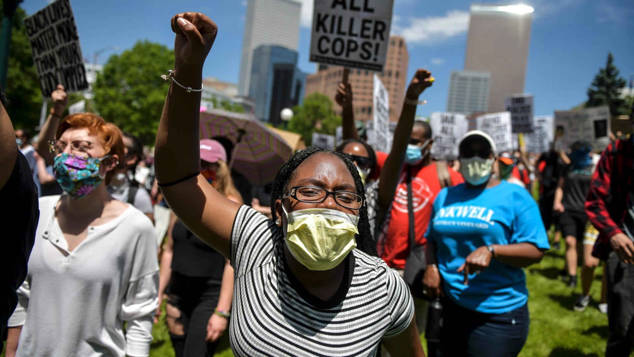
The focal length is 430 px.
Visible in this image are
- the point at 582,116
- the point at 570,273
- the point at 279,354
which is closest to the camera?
the point at 279,354

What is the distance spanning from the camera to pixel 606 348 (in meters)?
3.29

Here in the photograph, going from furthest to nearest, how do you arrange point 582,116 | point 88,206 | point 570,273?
point 582,116 → point 570,273 → point 88,206

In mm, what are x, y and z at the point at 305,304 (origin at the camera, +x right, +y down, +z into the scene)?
(-45, 484, 1661)

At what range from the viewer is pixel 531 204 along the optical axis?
305 cm

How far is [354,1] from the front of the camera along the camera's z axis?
14.8ft

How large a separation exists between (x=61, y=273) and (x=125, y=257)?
0.31 m

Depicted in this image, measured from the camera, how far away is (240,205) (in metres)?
1.89

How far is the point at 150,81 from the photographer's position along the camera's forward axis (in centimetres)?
4381

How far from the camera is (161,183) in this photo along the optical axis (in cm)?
162

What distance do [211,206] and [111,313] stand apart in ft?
3.70

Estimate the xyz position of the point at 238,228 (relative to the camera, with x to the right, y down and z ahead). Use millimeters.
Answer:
(-320, 204, 1777)

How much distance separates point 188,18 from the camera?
1397 mm

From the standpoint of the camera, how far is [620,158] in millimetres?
3373

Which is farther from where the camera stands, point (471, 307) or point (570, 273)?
point (570, 273)

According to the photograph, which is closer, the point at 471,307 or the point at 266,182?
the point at 471,307

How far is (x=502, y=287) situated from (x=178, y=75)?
2.57m

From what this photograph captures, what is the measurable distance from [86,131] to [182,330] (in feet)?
5.88

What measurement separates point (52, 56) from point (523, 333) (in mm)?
4998

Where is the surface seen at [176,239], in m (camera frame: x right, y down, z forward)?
(-1.16, 0.50, 3.56)

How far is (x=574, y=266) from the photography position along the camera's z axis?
7.07 metres

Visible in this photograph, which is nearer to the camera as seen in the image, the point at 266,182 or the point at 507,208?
the point at 507,208

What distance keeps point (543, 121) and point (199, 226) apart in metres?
13.2
